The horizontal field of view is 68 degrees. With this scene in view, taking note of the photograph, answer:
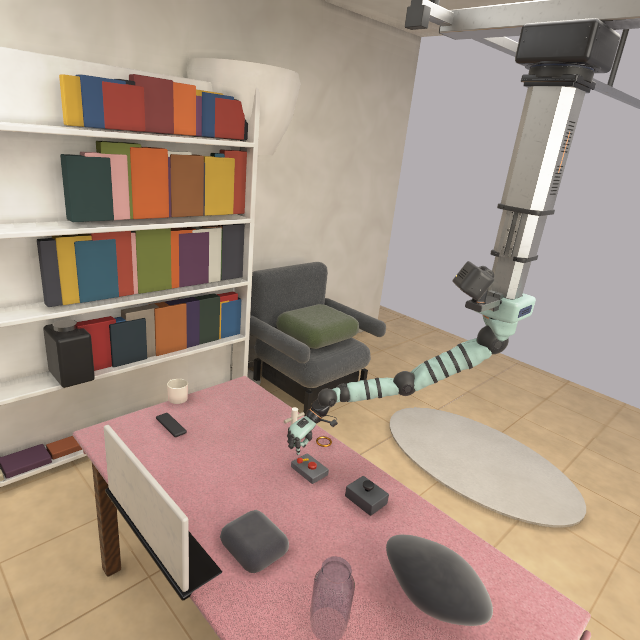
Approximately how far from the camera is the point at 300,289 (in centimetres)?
396.3

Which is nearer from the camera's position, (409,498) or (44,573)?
(409,498)

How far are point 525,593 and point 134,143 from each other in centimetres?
267.5

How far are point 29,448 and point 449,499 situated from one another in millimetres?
2563

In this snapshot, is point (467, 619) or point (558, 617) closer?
point (467, 619)

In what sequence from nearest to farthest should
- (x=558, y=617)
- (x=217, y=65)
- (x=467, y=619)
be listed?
(x=467, y=619) < (x=558, y=617) < (x=217, y=65)

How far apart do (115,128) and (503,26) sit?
1.90 meters

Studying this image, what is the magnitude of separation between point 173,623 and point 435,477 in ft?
5.73

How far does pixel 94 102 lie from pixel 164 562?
213.6cm

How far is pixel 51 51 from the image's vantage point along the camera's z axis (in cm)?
248.9

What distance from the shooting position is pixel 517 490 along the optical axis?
301.2 cm

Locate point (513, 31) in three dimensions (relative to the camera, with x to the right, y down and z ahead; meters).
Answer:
(0.637, -0.950, 1.551)

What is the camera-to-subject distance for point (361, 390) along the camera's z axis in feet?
6.06

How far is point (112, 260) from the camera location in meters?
2.67

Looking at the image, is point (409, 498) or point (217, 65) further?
point (217, 65)

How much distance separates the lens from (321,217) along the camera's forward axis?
4.28 meters

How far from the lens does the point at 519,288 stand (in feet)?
5.57

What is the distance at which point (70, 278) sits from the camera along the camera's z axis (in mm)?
2546

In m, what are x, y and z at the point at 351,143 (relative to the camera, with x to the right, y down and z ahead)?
(0.283, -1.585, 4.229)

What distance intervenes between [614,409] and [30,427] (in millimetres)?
4578

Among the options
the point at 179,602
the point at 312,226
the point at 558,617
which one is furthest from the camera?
the point at 312,226

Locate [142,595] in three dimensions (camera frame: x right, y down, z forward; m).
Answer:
(-0.809, 1.255, 2.146)

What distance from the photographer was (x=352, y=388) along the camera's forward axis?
1.85 meters
